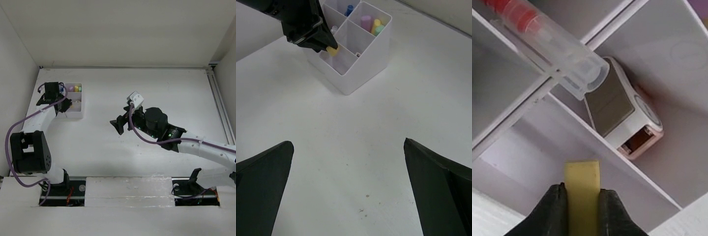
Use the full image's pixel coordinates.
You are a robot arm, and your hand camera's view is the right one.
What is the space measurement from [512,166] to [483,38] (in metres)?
0.097

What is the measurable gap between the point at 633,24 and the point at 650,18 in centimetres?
1.5

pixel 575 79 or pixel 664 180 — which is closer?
pixel 575 79

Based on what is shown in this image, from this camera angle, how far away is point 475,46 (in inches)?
7.75

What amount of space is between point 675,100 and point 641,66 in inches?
1.08

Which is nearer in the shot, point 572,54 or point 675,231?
point 572,54

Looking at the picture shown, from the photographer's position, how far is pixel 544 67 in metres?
0.129

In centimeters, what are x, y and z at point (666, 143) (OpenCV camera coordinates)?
(4.3, 1.5, 21.3)

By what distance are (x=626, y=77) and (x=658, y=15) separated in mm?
89

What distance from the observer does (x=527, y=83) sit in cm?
13.9

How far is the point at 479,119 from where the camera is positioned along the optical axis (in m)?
0.153

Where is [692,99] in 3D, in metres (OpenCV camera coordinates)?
(0.051, -0.009, 0.192)

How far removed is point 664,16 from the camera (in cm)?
14.3

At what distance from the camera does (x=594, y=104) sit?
214 mm

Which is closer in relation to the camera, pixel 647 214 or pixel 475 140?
pixel 475 140

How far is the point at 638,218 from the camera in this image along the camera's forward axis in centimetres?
19.6

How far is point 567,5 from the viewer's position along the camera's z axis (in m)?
0.160

